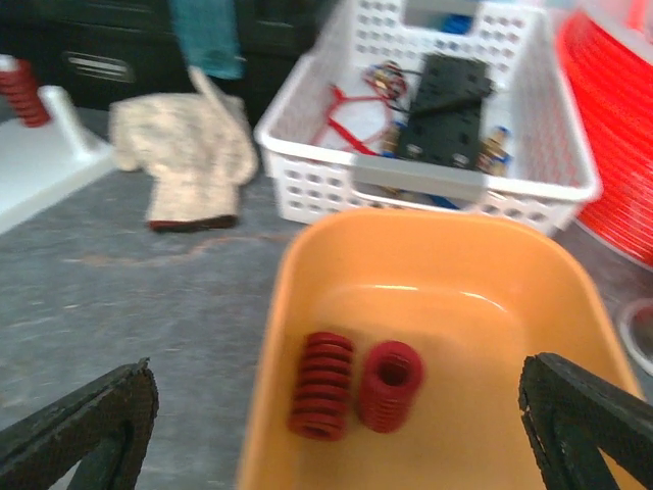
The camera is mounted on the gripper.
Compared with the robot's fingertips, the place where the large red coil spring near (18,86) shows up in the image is higher.
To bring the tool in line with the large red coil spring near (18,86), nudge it left.
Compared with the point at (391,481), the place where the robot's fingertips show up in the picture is higher.
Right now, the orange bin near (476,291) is 20 centimeters from the gripper tips.
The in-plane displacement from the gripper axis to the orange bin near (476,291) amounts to 10 centimeters right and 8 centimeters down.
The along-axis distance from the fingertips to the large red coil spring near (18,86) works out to 28 centimeters.
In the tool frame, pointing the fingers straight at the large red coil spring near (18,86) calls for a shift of 27 centimeters left and 4 centimeters up.
